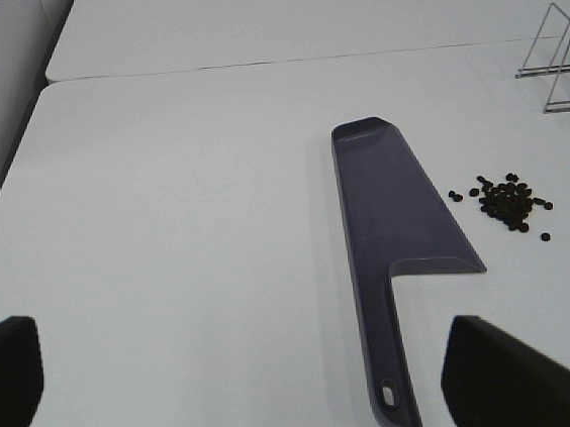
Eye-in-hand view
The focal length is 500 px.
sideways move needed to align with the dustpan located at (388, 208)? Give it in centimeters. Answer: 15 centimeters right.
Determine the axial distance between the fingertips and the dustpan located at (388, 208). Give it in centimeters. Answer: 37 centimeters.
